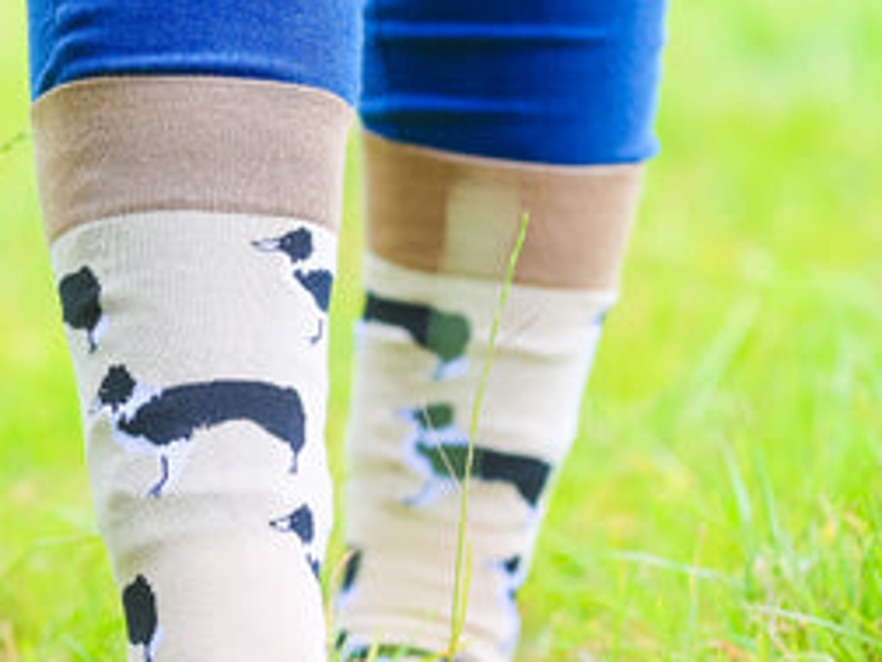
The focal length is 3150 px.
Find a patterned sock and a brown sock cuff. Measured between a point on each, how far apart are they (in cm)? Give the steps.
Patterned sock: pixel (211, 436), depth ≈ 105.2 cm
Brown sock cuff: pixel (187, 148), depth ≈ 107.0 cm
Gap across the image ≈ 9.6 cm
Depth gap = 107.0 - 105.2 = 1.8 cm
Distance = √(gap across the image² + depth gap²) = √(9.6² + 1.8²) = 9.8 cm
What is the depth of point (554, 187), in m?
1.387
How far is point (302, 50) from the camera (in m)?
1.088
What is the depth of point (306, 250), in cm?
108.5
